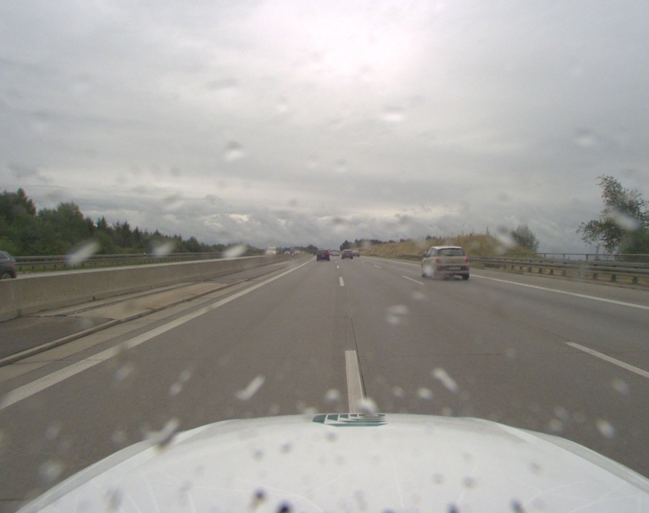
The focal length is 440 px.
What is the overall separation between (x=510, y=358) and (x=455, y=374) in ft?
3.75

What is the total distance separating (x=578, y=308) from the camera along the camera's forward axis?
427 inches

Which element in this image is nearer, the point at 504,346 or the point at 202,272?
the point at 504,346

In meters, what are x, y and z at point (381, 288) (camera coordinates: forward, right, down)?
(17.44, 2.33, 1.22)

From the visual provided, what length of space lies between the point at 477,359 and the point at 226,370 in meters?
3.39

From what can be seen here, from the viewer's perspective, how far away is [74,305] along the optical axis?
1197 cm

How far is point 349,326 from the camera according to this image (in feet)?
29.2

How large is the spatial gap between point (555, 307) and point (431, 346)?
19.2ft

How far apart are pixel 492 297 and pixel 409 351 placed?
7.94 m

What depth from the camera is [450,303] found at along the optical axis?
12.2m

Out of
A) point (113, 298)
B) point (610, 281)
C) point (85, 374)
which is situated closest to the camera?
point (85, 374)

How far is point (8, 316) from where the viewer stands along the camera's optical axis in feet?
31.6

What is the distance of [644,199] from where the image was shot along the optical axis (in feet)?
208

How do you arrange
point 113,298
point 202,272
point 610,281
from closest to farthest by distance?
point 113,298 → point 610,281 → point 202,272

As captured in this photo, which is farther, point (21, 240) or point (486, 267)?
point (21, 240)

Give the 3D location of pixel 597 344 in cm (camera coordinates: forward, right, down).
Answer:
(676, 427, 135)

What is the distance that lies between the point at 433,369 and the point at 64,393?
421 cm

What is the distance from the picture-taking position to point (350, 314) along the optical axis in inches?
416

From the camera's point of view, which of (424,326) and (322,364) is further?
(424,326)

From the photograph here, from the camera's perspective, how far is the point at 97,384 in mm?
5374

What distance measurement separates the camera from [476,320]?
916 centimetres

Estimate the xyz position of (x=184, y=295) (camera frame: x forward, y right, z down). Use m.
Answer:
(15.20, -4.67, 1.27)

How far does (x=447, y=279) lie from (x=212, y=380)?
18.0 m
